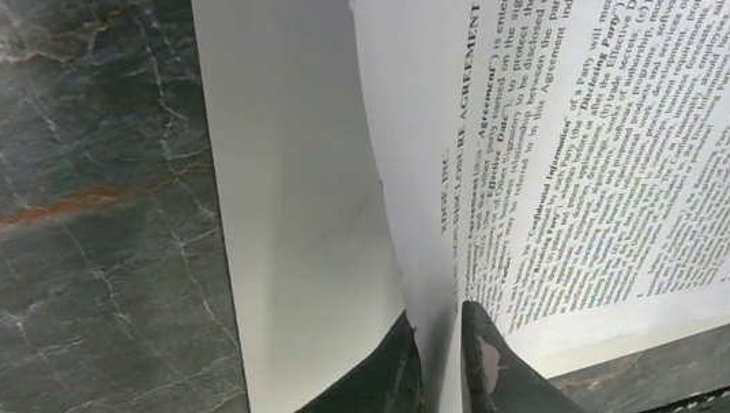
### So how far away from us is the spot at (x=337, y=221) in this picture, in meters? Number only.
0.16

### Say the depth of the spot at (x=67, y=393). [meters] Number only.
0.16

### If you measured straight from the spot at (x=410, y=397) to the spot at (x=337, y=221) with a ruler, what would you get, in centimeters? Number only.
8

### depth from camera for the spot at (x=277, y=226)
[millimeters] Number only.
151

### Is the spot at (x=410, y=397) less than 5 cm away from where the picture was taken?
No

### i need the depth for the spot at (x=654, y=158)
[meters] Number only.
0.18

